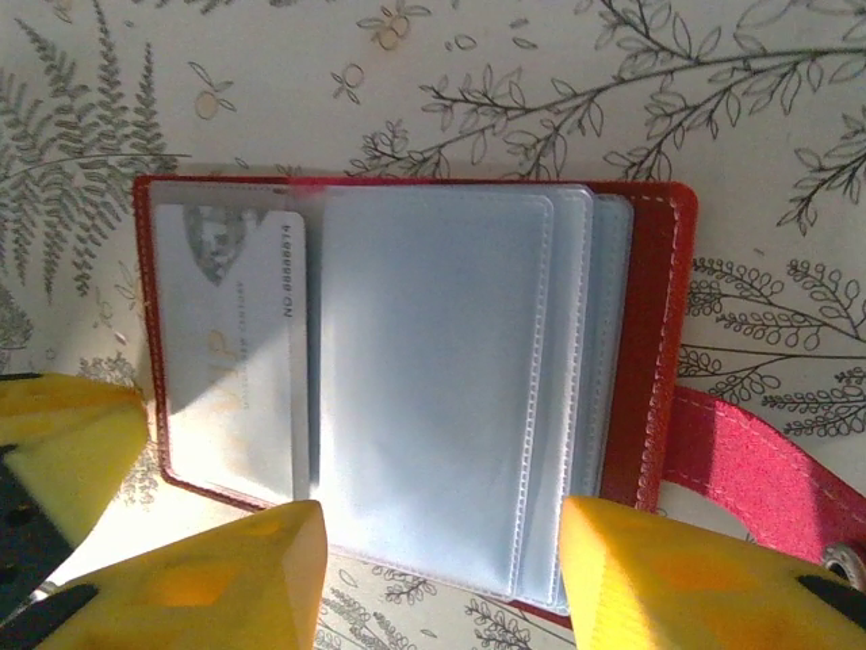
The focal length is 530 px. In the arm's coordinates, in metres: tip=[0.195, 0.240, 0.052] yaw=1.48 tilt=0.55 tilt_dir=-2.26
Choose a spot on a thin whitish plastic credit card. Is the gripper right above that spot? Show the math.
Thin whitish plastic credit card: at (230, 263)
Going straight down, the gripper lands at: (503, 463)
Gap right in the image ≈ -0.079 m
Gap up in the image ≈ 0.046 m
Image right, in the arm's axes = (cos(yaw), sin(yaw)) = (cos(1.48), sin(1.48)) = (0.091, 0.996)
Image up, in the arm's axes = (-sin(yaw), cos(yaw)) = (-0.996, 0.091)
Move = gap right · image right + gap up · image up = -0.079 · (0.091, 0.996) + 0.046 · (-0.996, 0.091) = (-0.053, -0.074) m
Goal = tip + move = (0.195, 0.240) + (-0.053, -0.074) = (0.142, 0.166) m
Length of the move = √((-0.053)² + (-0.074)²) = 0.091 m
Lined up (within 0.02 m)? 0.091 ≥ 0.02, so no
